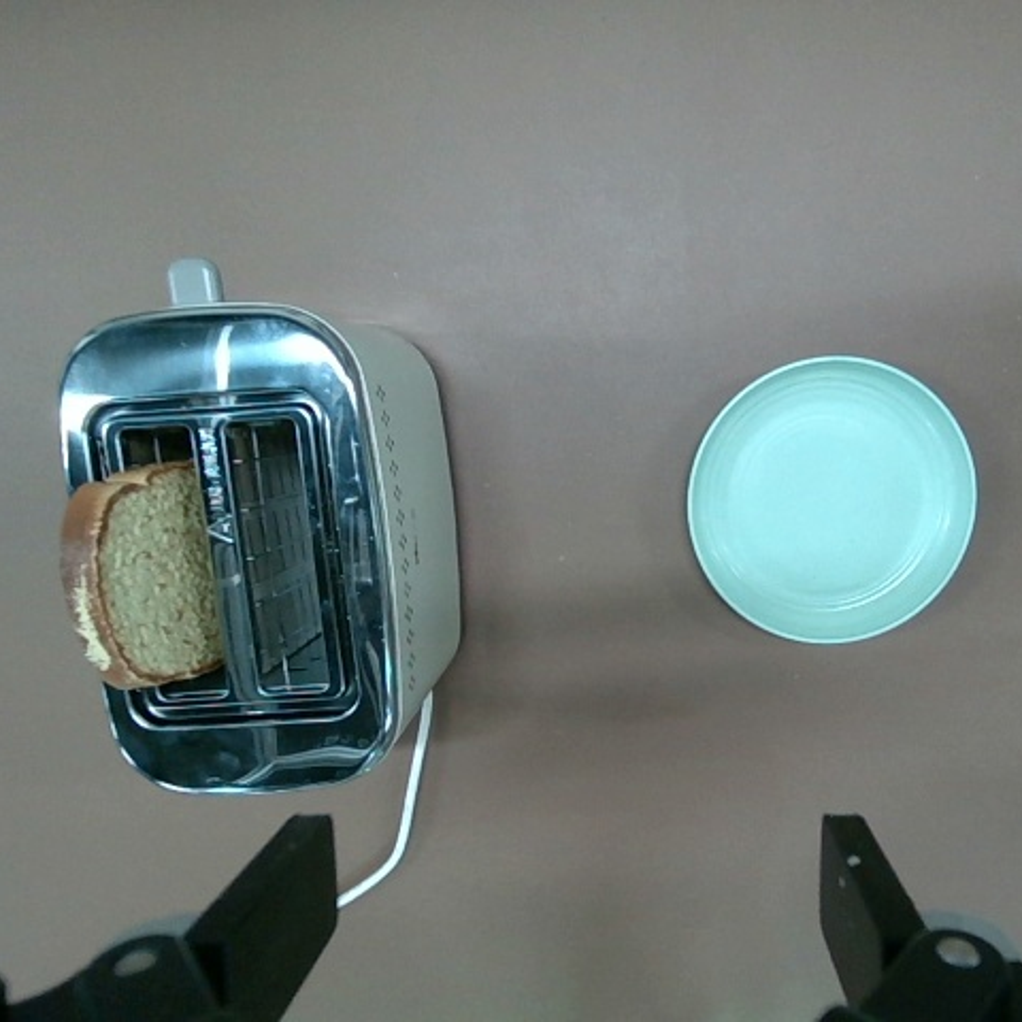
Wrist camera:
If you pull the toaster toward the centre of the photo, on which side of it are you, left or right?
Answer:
Right.
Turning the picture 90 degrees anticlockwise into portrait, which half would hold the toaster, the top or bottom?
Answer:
Bottom.
